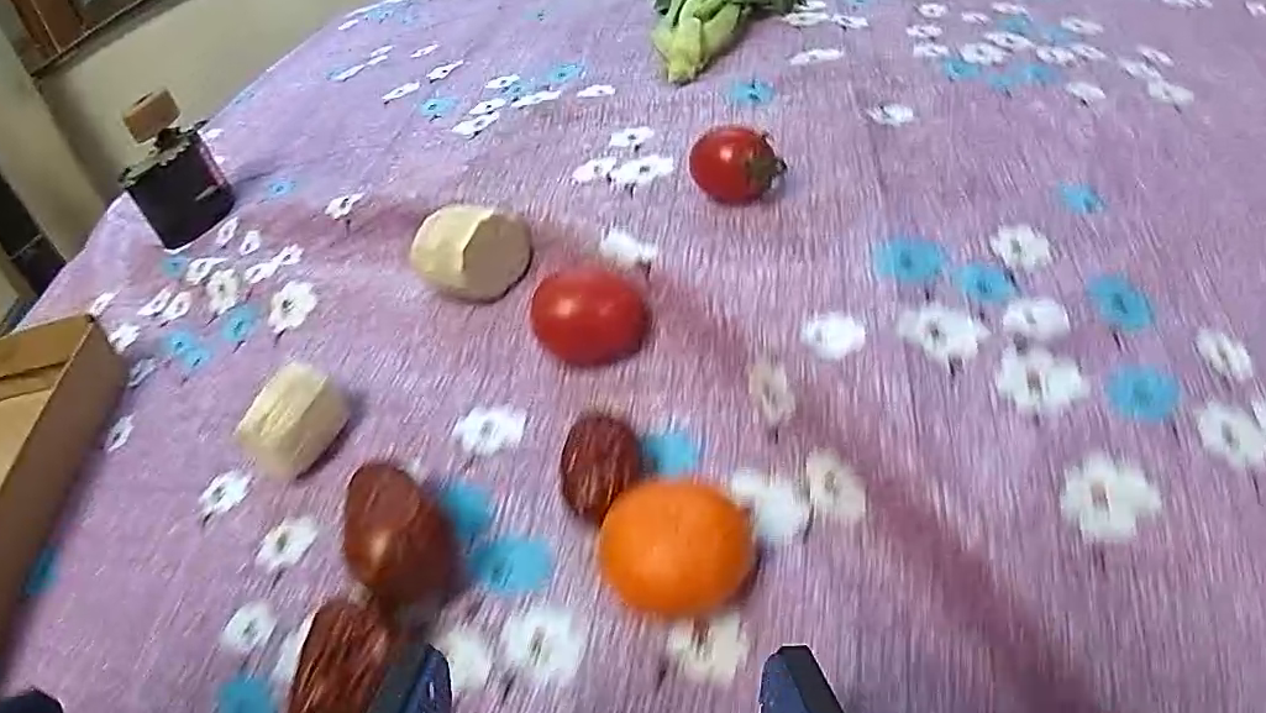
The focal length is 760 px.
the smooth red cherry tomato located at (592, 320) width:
3.5cm
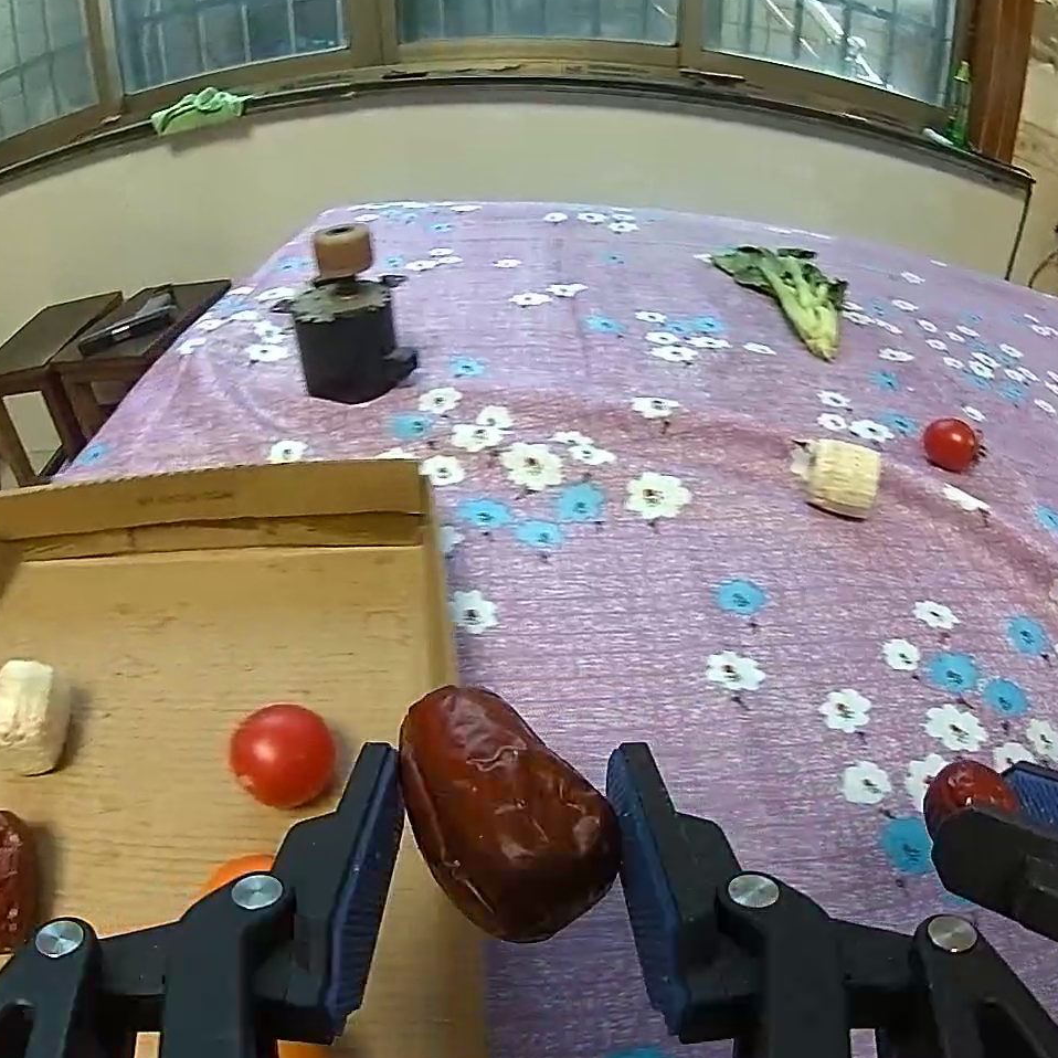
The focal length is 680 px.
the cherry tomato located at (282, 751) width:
3.0cm
